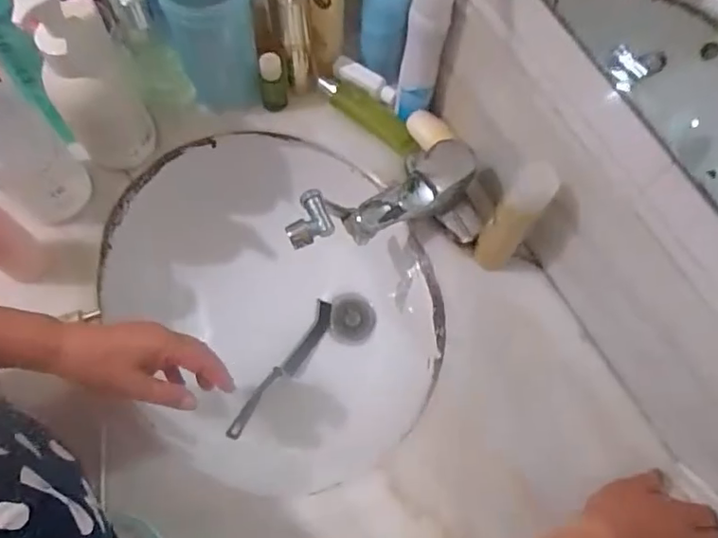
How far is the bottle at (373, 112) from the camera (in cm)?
60.0
